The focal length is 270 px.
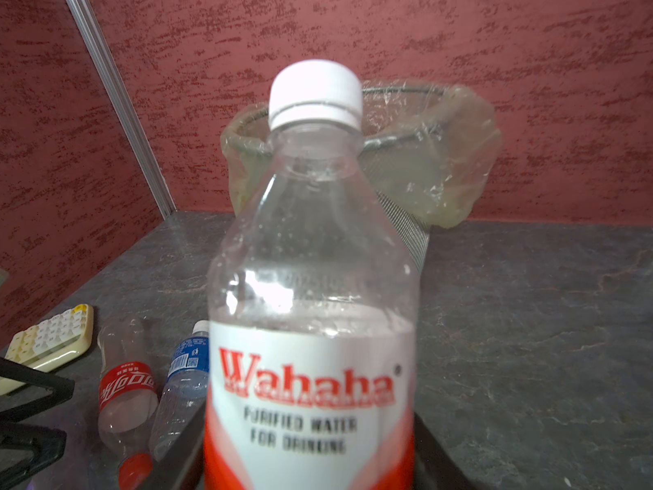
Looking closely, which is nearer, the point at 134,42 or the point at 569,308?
the point at 569,308

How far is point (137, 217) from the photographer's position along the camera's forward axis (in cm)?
76.5

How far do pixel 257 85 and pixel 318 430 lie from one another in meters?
0.664

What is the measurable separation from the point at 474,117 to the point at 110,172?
83.0 centimetres

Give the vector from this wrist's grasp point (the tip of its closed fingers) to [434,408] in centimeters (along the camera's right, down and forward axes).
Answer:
(13.3, 12.8, 24.2)

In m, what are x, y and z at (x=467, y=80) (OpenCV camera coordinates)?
(0.247, -0.274, 0.508)

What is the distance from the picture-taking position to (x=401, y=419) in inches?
2.50

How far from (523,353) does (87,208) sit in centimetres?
91.1

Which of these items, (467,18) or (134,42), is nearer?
(467,18)

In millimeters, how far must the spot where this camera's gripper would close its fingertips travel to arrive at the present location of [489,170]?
272

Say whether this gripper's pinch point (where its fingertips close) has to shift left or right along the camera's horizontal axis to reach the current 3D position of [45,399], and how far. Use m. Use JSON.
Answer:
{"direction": "left", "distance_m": 0.239}

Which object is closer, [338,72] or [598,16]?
[338,72]

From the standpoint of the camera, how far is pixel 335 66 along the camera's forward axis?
3.23 inches

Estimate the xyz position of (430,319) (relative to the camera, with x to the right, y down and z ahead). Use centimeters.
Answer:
(15.4, 10.4, 43.5)

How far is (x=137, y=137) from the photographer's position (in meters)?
0.725

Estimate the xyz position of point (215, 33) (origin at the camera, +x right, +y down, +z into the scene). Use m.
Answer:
(-0.236, -0.419, 0.551)

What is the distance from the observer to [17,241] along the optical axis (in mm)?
506

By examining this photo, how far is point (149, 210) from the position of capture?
0.805 metres

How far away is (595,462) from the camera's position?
0.961 ft

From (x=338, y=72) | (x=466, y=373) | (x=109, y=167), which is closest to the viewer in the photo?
(x=338, y=72)

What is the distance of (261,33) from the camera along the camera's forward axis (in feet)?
1.744

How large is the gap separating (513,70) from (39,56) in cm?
92.6

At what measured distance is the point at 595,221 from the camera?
60.0cm

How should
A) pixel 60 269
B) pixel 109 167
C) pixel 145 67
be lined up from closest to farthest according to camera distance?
pixel 60 269 < pixel 145 67 < pixel 109 167

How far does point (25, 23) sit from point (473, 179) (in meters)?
0.862

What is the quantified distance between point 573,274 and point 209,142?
79.4 cm

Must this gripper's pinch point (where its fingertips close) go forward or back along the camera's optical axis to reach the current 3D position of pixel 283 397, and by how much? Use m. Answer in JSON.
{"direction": "back", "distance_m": 0.039}
